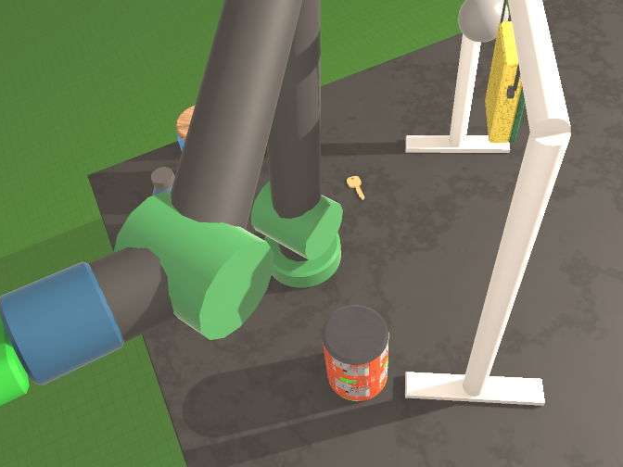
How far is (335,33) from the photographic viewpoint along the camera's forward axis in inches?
100.14

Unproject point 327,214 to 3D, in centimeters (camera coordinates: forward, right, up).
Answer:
(78.1, 2.0, 2.4)

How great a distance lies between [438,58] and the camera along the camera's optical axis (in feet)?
3.71

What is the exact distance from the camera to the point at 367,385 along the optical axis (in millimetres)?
716

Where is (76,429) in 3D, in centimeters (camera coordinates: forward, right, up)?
(161.0, -61.1, -50.9)

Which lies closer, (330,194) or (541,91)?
(541,91)

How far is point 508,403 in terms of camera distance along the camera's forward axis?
733 mm

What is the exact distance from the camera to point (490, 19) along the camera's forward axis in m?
0.70

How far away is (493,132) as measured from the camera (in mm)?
639

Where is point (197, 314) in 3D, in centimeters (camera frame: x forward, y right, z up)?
(42.4, -7.8, -5.5)

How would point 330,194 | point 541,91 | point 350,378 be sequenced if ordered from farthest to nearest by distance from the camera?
point 330,194 → point 350,378 → point 541,91

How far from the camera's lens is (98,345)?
421 millimetres

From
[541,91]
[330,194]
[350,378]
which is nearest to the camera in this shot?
[541,91]

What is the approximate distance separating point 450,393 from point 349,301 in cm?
18.0

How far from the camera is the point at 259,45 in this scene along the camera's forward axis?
0.48 metres

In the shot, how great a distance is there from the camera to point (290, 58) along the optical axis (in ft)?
1.99

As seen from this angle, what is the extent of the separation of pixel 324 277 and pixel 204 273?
437 mm

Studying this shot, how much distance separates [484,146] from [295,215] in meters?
0.37

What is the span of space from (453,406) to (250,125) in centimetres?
44.6

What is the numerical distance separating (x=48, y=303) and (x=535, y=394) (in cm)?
55.8

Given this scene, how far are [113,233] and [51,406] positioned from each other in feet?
3.06
